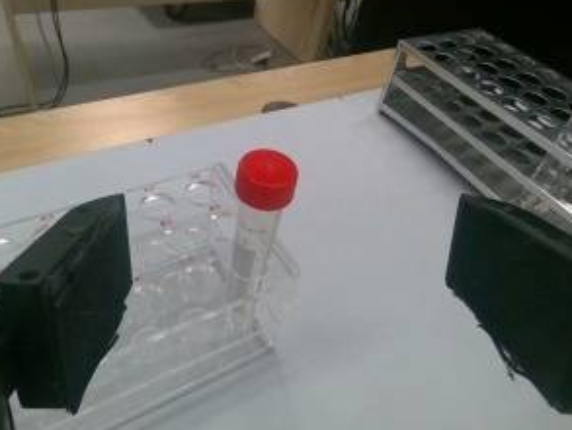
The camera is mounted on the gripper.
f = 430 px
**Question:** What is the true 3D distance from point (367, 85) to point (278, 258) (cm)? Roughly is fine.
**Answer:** 37

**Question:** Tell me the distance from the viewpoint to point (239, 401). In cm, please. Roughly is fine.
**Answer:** 21

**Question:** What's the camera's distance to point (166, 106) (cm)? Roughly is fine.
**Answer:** 41

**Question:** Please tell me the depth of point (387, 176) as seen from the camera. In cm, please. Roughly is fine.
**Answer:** 36

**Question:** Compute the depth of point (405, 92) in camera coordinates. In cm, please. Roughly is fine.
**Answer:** 41

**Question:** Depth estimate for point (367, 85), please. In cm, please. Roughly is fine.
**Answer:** 51

